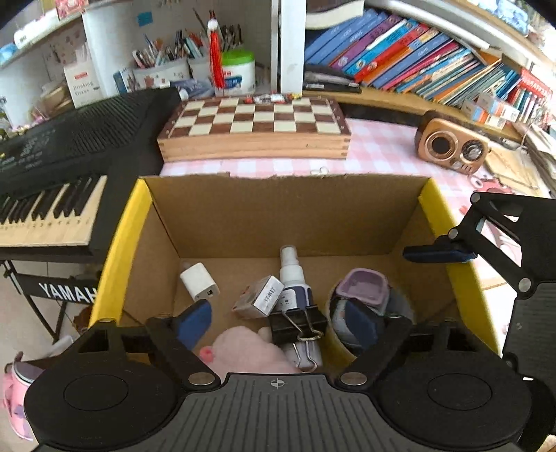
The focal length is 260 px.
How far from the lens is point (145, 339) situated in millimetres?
80

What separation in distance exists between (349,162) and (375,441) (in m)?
0.38

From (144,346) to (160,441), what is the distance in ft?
0.17

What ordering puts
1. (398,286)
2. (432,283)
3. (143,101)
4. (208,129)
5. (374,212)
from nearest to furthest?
(432,283)
(374,212)
(398,286)
(208,129)
(143,101)

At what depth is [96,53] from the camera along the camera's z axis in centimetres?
33.7

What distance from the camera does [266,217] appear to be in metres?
0.22

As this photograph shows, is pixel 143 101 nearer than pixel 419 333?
No

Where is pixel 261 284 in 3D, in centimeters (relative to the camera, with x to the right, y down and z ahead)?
(-1.4, 3.5, 20.3)

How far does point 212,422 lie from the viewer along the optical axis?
0.145 ft

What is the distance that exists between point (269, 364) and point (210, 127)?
0.33 meters

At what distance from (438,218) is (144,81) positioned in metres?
0.66

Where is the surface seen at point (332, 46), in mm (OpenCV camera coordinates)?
(109, -393, 408)

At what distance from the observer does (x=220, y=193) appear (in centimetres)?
19.2

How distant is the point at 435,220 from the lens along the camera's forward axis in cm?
17.5

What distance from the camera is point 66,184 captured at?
32.5 cm

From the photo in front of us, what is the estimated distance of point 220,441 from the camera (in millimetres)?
39

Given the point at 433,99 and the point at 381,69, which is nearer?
the point at 381,69

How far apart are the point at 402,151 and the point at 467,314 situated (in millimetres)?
350

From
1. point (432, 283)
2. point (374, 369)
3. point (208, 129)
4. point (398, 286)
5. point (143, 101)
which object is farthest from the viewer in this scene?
point (143, 101)

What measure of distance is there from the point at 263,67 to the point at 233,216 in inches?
18.08

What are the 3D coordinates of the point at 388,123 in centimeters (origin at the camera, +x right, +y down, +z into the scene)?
(23.1, -24.7, 47.2)

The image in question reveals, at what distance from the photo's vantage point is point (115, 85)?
43.8cm

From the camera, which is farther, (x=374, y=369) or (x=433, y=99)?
(x=433, y=99)
